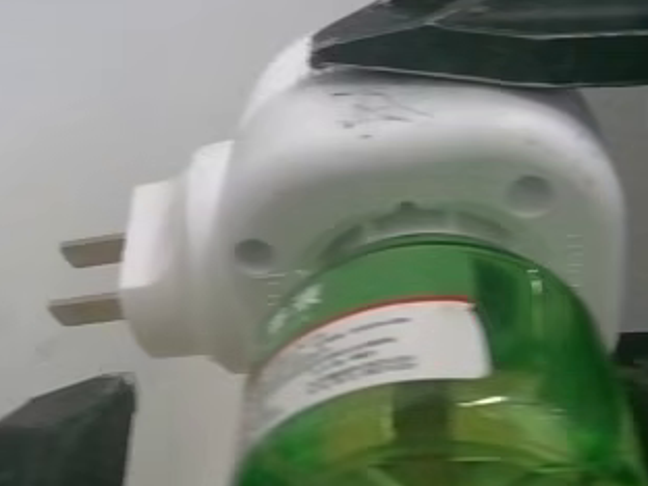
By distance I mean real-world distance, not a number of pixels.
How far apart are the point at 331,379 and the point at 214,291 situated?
29 mm

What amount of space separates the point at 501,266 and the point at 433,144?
1.6 centimetres

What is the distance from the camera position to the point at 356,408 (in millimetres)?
76

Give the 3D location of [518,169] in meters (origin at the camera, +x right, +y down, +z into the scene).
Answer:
(0.022, -0.008, 0.095)

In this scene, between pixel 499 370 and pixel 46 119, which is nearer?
pixel 499 370

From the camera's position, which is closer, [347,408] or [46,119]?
[347,408]

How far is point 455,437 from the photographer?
0.073 metres

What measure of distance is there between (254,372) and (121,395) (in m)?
0.015

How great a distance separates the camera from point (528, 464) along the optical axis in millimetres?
74

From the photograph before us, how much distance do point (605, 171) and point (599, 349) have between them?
0.075 ft

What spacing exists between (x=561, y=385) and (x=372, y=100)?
0.133ft

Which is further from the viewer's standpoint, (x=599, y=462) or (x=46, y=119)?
(x=46, y=119)

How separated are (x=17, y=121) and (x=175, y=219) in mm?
108

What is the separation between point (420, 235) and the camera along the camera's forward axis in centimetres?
9.4

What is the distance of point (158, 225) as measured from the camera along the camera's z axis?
111mm

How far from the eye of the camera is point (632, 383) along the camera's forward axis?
9.1 cm

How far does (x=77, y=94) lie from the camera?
0.222m

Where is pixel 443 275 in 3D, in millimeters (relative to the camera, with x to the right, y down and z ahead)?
(12, 3, 86)

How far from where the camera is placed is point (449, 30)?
9.6cm

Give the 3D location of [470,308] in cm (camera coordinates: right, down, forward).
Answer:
(1.4, 0.7, 8.3)

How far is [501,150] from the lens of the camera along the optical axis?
0.310ft
